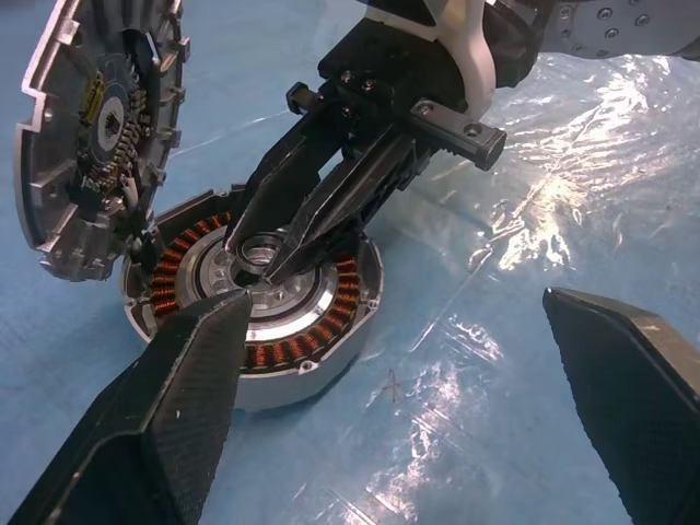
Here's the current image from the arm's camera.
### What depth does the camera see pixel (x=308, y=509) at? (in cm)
13.9 cm

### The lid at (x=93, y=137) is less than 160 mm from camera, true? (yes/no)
yes

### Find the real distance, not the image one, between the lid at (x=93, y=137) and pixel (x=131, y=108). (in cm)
2.3 cm

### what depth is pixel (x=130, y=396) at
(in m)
0.062 m

